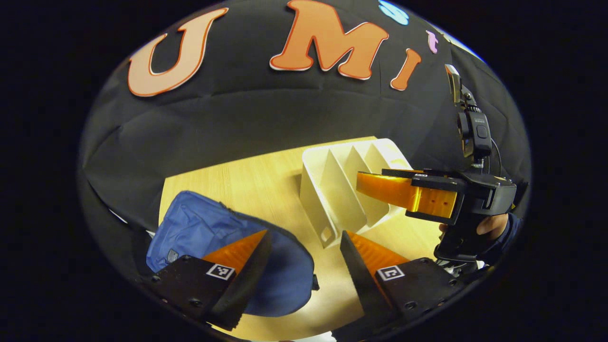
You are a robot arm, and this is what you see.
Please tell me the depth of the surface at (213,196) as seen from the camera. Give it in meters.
0.455
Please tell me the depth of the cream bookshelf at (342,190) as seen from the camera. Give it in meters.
0.390
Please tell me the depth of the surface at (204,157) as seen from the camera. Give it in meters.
0.496
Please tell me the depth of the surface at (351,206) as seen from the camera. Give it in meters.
0.360
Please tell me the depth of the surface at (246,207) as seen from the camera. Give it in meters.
0.443
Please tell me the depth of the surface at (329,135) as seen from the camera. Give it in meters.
0.653
